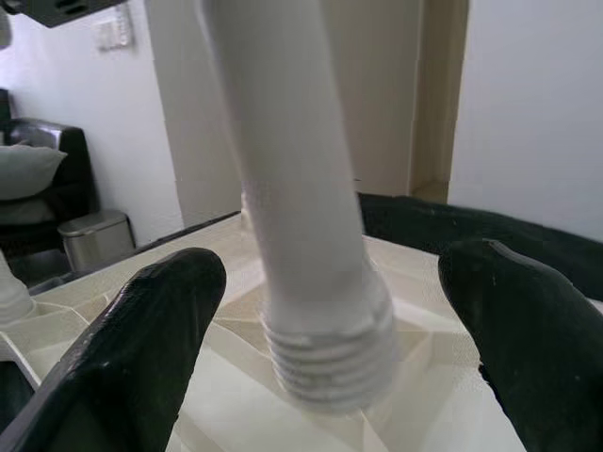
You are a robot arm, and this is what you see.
Seen from the camera, the spot at pixel <153, 19> lies further off than the spot at pixel <173, 302> by about 754 mm.
The spot at pixel <158, 342> lies at roughly 67 mm from the camera.
The range from the camera to the spot at pixel <552, 314> is 65 mm.
Comparing how far the spot at pixel <538, 325> and the spot at pixel <209, 252> are from the camera, the farther is the spot at pixel <209, 252>.
The distance between the camera and the spot at pixel <512, 285> comes out to 75 mm.
The estimated distance from the spot at pixel <173, 302> to the spot at pixel <512, 285> is 66 mm.
